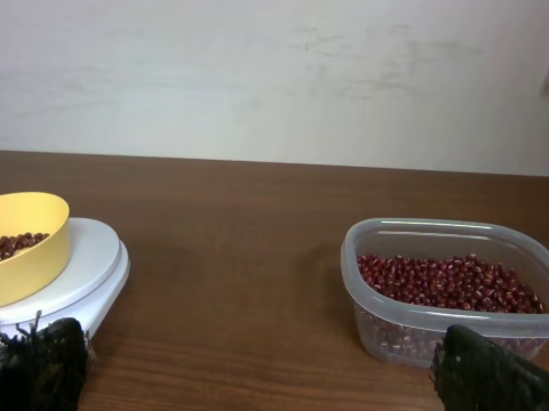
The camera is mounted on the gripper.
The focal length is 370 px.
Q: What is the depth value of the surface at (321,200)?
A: I'd say 519 millimetres.
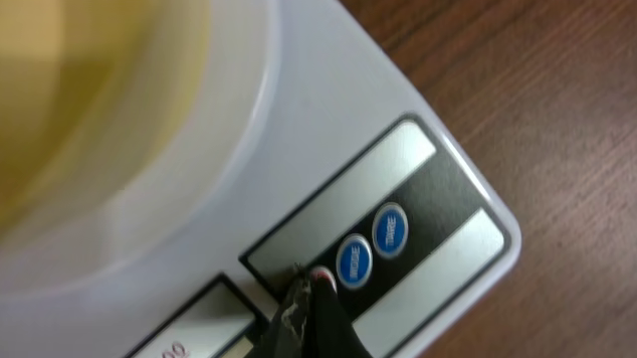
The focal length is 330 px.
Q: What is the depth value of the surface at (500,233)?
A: I'd say 103 millimetres.
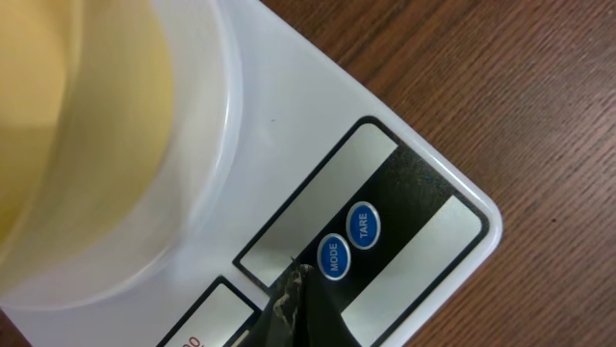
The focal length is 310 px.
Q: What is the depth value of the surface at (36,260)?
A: I'd say 101 millimetres.
